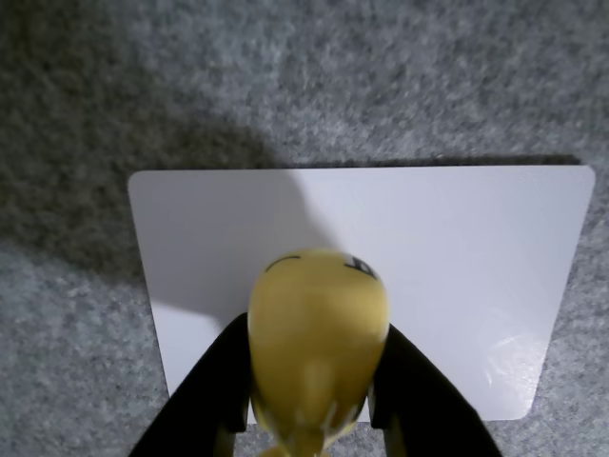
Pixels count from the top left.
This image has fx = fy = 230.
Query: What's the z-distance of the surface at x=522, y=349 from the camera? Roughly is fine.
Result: 14 centimetres
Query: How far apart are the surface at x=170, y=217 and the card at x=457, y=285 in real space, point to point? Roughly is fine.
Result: 16 centimetres
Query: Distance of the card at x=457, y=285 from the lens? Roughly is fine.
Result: 13 centimetres
